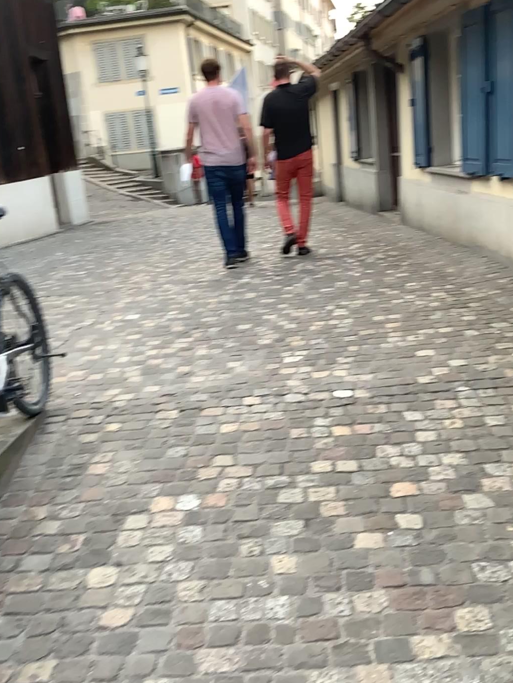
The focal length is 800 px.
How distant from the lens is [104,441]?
341 centimetres

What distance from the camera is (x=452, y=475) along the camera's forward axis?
112 inches

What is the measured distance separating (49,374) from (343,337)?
1772 mm

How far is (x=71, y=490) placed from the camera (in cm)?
300

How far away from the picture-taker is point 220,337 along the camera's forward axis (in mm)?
4752

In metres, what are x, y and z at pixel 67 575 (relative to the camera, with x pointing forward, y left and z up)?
(2.47, 0.58, -0.72)

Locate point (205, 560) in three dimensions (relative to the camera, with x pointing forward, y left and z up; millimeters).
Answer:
(2475, 157, -679)

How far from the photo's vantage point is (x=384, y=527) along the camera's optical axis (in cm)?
256

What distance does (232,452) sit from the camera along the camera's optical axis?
10.4 ft

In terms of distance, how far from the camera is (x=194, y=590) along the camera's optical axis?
2.34 meters

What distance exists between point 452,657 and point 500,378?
6.27 feet

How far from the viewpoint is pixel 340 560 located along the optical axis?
7.90 feet

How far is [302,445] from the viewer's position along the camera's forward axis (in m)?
3.17

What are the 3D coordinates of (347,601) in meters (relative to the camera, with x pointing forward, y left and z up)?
(2.22, -0.25, -0.73)
